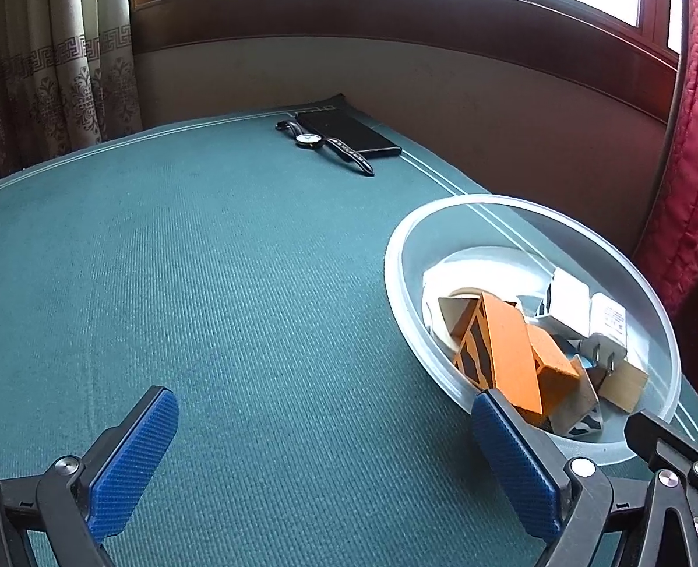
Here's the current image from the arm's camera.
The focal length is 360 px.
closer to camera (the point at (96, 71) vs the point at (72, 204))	point at (72, 204)
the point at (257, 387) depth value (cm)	17.6
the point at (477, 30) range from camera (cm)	43.4
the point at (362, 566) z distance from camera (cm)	11.5
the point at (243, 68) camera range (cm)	54.9
